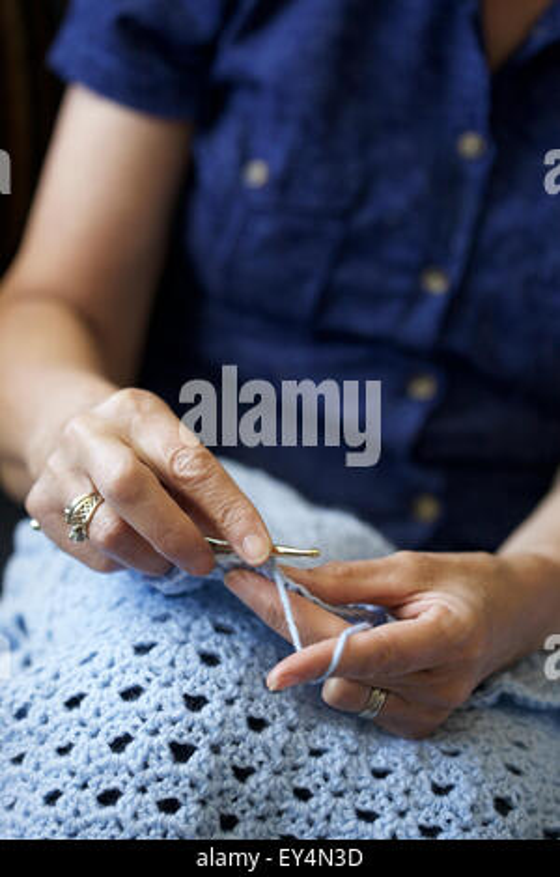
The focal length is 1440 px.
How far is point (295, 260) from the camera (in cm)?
81.5
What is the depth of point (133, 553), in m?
0.63
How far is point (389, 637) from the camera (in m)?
0.61
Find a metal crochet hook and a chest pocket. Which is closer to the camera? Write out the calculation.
Metal crochet hook: pixel (275, 549), depth ≈ 61.4 cm
Chest pocket: pixel (284, 213), depth ≈ 81.2 cm
Depths: 61.4 < 81.2
Closer: metal crochet hook
